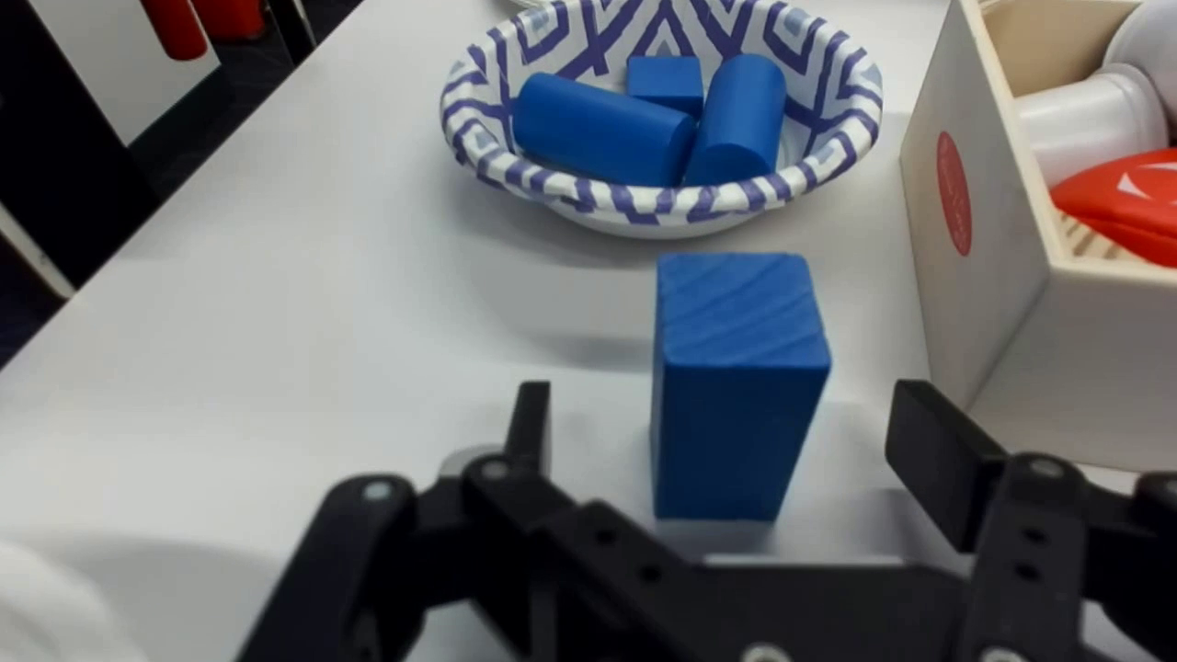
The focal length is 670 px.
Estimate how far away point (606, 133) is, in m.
0.24
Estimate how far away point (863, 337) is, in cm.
20.4
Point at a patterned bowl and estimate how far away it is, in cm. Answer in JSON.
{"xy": [634, 199], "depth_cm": 19.0}
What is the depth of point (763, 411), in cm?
13.1
